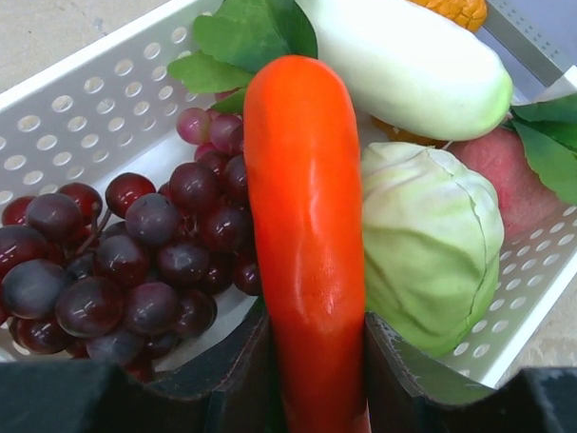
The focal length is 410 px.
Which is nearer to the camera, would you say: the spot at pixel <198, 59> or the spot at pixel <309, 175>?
the spot at pixel <309, 175>
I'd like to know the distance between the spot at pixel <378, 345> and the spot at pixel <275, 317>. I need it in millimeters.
approx. 39 millimetres
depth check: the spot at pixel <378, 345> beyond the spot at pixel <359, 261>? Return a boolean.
false
